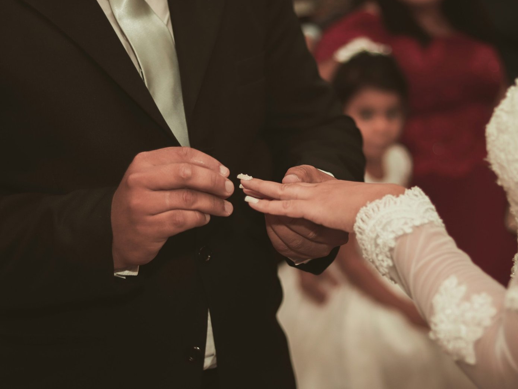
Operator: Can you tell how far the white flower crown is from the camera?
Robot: 2.00 m
